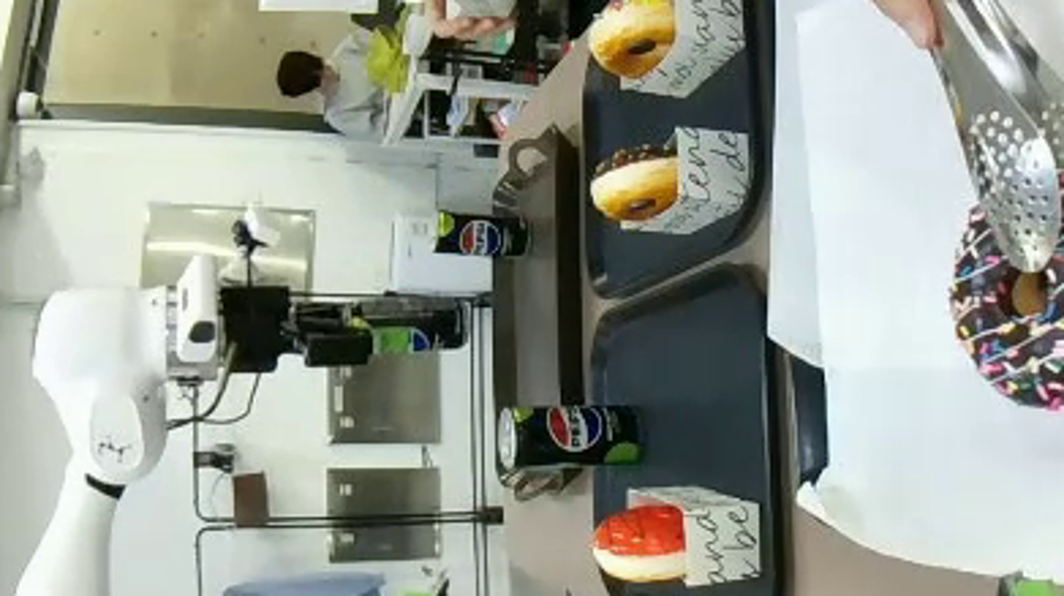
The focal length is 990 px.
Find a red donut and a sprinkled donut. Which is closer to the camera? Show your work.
Red donut: at (643, 540), depth ~ 63.3 cm
Sprinkled donut: at (1049, 325), depth ~ 34.5 cm
Depths: 34.5 < 63.3
Answer: sprinkled donut
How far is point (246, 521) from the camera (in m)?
3.431
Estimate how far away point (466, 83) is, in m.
2.995
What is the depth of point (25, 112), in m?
3.461
